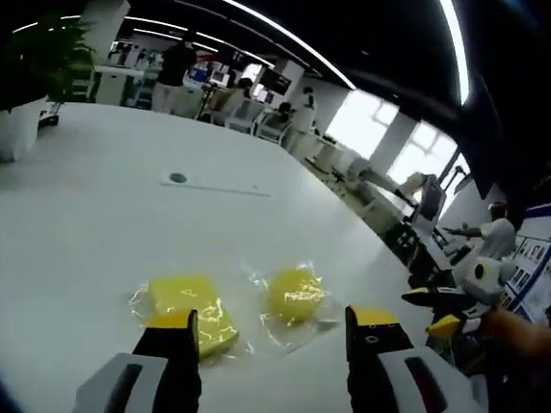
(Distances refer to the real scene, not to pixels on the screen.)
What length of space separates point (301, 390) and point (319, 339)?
0.09m

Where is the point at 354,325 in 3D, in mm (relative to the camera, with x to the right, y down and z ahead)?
(35, 52, 73)

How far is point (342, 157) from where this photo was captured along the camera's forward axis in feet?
16.12

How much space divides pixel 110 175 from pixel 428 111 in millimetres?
4954

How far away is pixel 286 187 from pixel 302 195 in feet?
0.21

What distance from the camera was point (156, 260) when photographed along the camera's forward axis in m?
0.23

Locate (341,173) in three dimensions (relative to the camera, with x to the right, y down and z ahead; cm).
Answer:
(154.1, -77.5, 456.6)

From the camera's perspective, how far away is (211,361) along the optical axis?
161mm

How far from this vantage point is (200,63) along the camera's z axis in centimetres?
441.8

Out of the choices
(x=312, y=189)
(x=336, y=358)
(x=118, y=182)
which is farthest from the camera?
(x=312, y=189)

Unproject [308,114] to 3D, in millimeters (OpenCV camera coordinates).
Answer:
(573, -1599, 3239)

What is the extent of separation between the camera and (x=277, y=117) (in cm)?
304.5

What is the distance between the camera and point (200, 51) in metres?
4.34

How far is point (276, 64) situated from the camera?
18.363 ft

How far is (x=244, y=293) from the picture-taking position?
263 mm

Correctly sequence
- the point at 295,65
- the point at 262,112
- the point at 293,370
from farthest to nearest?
the point at 295,65, the point at 262,112, the point at 293,370

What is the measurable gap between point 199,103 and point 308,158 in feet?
9.66

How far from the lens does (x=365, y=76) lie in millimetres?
3697

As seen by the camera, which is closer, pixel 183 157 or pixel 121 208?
pixel 121 208

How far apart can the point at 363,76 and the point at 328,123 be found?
5.969ft

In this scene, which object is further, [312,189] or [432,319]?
[312,189]

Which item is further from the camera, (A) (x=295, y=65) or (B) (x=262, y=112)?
(A) (x=295, y=65)

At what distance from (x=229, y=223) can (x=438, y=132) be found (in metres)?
5.22
